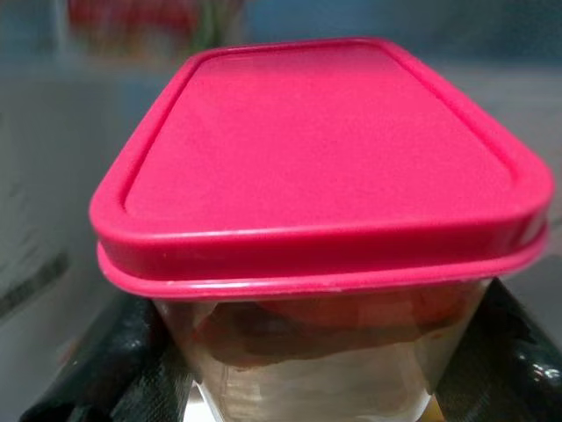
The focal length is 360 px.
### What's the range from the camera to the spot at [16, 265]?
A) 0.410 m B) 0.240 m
B)

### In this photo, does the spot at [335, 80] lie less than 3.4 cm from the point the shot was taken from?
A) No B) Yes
A)

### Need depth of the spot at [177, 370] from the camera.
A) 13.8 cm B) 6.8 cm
B)

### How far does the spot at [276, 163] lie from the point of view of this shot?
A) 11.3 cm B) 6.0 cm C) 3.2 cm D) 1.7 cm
B)

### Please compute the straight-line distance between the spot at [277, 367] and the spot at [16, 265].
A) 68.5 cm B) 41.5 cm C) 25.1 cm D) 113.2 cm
C)

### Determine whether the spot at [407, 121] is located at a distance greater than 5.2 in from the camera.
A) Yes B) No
B)

